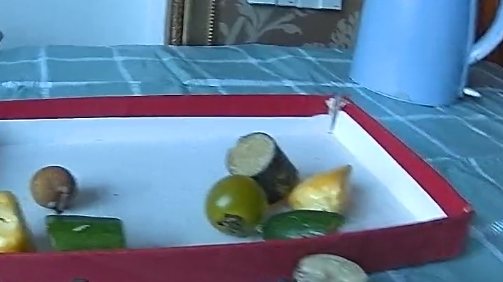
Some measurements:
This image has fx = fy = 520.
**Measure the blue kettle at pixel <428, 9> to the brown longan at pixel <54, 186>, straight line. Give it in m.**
0.482 meters

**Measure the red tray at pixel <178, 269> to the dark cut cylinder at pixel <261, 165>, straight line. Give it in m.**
0.097 meters

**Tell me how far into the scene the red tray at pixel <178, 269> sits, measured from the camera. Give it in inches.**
9.1 inches

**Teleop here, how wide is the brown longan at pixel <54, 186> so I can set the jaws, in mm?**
28 millimeters

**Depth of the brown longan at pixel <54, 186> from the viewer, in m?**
0.287 meters

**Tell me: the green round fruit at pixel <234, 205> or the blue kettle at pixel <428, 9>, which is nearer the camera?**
The green round fruit

